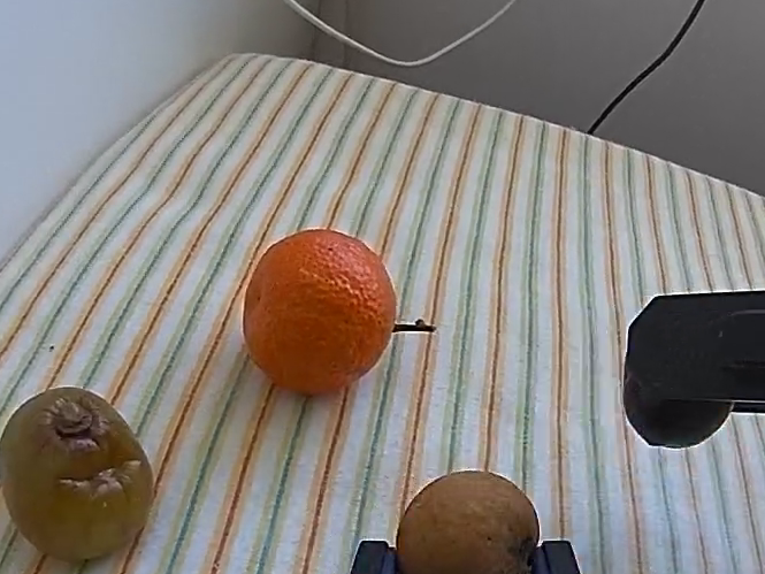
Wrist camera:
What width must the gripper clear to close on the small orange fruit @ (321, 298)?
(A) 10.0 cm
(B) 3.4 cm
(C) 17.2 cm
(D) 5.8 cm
(B)
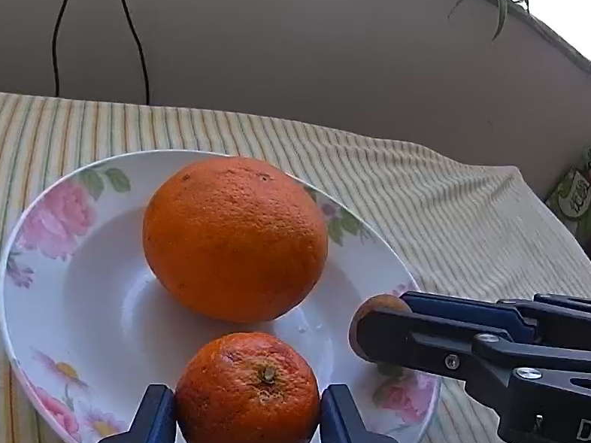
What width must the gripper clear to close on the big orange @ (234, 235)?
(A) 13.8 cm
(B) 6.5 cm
(B)
